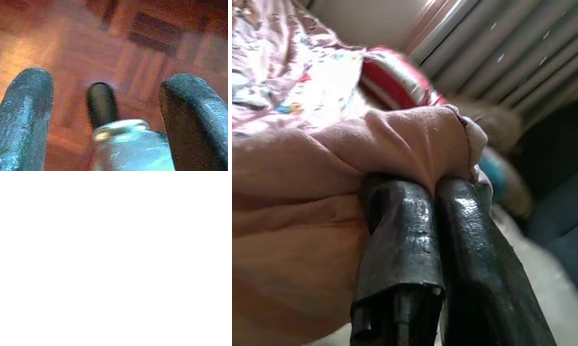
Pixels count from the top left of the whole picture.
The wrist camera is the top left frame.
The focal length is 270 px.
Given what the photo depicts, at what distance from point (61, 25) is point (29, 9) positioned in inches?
3.52

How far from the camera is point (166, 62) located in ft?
2.309

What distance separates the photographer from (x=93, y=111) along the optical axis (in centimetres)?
64.4

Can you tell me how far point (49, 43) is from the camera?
651 millimetres

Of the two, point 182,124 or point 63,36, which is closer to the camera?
point 182,124

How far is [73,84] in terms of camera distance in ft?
2.199

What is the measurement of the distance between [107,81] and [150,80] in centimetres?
11.3

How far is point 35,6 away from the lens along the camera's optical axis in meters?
0.640

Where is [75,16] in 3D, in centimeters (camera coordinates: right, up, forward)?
(-9.8, 17.4, 65.8)

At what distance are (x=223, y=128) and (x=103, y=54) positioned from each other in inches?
24.50

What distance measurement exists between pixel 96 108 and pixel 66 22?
229mm

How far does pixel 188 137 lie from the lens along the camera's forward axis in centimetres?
8.1

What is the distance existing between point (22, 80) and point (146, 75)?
62.4 centimetres

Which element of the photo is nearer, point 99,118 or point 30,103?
point 30,103

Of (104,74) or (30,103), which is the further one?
(104,74)

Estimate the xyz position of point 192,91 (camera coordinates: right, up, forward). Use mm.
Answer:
(24, -2, 85)

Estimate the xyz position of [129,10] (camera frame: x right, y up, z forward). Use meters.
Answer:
(0.038, 0.193, 0.684)

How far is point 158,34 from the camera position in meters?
0.697

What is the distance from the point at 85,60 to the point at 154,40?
18.6 cm

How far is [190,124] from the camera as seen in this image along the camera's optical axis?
78 mm

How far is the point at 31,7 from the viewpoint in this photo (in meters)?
0.640
